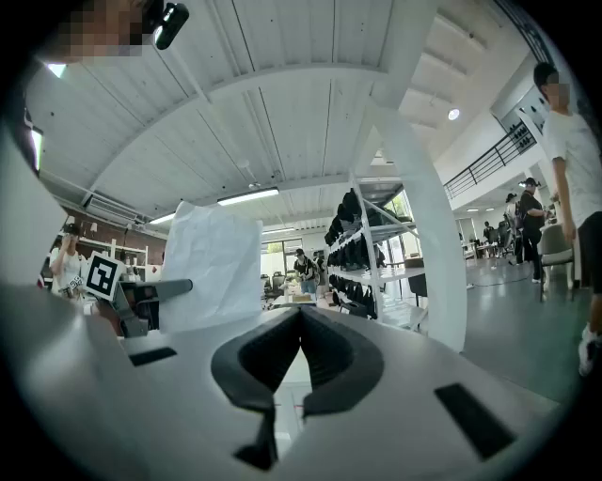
| paper visible | Yep |
| lens-to-point at (202, 298) distance | 0.24 m |
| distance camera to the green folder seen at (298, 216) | Not visible |
